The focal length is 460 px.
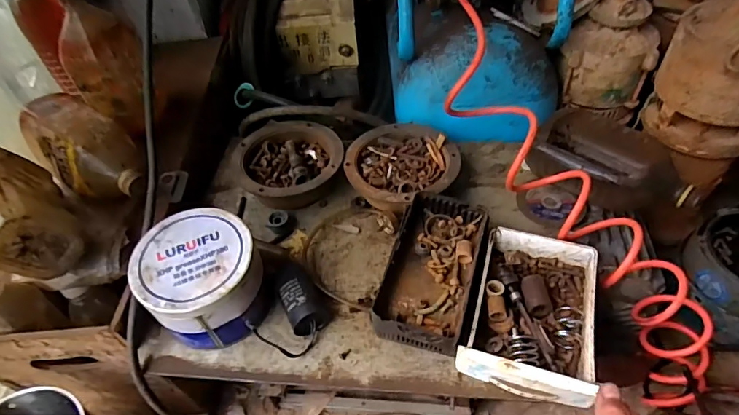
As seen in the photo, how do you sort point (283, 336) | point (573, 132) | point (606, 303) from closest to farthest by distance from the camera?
1. point (283, 336)
2. point (606, 303)
3. point (573, 132)

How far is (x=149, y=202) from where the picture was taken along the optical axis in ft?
1.715

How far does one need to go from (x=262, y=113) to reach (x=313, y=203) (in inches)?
6.00

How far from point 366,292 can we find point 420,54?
37.6 centimetres

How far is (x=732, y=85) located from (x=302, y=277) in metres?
0.568

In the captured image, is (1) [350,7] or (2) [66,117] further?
(1) [350,7]

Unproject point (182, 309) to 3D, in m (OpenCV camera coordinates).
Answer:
(-0.176, 0.096, 0.438)

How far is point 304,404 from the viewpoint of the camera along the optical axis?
26.09 inches

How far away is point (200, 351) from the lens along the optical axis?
0.506 m

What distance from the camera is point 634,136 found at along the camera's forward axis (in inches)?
23.91

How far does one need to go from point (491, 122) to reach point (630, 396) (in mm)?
439

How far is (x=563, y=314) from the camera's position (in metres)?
0.488

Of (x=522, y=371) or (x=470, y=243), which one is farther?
(x=470, y=243)

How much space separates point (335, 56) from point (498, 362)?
2.267 ft

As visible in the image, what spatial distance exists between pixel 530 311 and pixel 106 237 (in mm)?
481

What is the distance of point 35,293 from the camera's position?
1.710 feet

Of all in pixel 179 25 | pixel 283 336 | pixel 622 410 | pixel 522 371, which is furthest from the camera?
pixel 179 25

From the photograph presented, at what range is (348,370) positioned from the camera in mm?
483

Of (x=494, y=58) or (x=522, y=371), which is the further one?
(x=494, y=58)

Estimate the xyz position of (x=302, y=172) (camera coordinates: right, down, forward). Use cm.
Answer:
(-8.7, -4.6, 60.3)

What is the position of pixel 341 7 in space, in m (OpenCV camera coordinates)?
(-0.053, -0.376, 0.873)

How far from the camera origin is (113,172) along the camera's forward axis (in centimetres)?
54.2

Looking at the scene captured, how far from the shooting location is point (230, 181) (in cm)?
66.0
